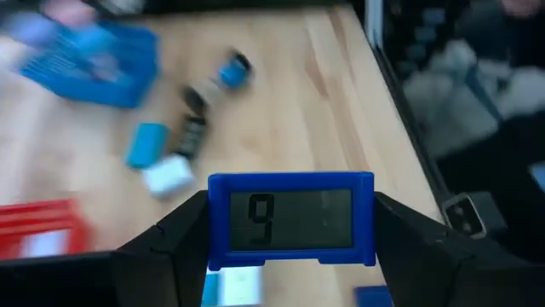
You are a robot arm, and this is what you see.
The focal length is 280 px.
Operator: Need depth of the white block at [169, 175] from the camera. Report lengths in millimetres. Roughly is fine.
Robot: around 319 mm
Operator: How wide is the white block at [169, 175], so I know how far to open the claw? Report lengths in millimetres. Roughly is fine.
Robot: around 53 mm
